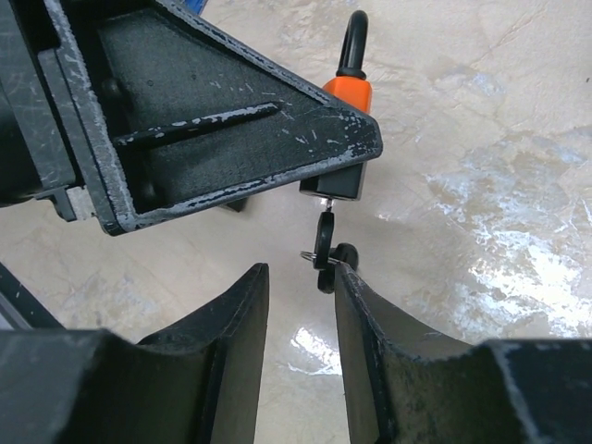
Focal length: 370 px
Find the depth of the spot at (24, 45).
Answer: about 95 millimetres
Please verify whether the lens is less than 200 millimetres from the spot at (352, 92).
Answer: yep
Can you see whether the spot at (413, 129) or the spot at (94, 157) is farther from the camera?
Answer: the spot at (413, 129)
